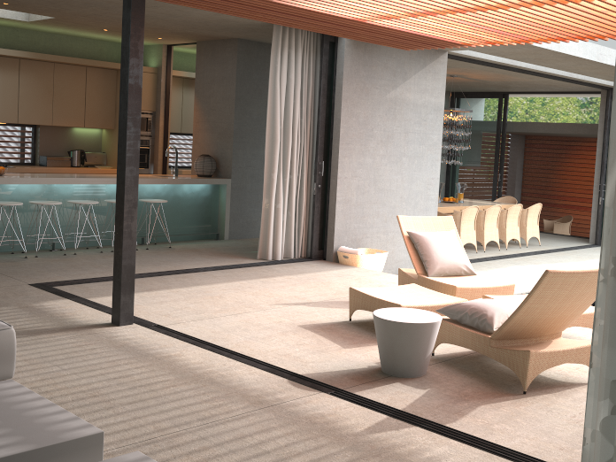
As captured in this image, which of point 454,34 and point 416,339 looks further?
point 454,34

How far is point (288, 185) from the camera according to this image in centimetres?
991

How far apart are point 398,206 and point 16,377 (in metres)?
6.89

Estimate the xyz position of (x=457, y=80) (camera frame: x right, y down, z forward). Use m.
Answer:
(3.09, -3.13, 15.97)

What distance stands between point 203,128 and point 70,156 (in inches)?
86.9

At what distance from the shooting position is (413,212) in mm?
11175

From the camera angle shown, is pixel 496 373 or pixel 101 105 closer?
pixel 496 373

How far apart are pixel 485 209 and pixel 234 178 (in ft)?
18.7

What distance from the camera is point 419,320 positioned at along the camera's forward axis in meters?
5.19

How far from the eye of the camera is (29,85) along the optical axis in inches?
458

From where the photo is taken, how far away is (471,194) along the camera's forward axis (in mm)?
19197

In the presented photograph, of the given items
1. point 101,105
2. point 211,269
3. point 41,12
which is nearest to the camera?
point 211,269

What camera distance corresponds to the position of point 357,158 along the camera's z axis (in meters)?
10.2

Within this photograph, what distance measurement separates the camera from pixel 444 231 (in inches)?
323

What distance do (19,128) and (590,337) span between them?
360 inches

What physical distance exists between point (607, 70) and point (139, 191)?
7699 mm

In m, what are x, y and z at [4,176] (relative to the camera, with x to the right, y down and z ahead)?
(-3.57, -0.65, 9.41)

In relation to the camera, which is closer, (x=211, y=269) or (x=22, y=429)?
(x=22, y=429)

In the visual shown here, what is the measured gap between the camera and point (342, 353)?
5.78 metres

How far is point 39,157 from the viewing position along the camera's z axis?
1228cm

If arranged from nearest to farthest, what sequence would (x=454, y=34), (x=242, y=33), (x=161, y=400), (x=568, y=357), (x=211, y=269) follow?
(x=161, y=400) < (x=568, y=357) < (x=454, y=34) < (x=211, y=269) < (x=242, y=33)

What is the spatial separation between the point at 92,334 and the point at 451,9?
4.08m

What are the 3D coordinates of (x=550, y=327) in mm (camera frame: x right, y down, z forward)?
(1690, 674, 5397)
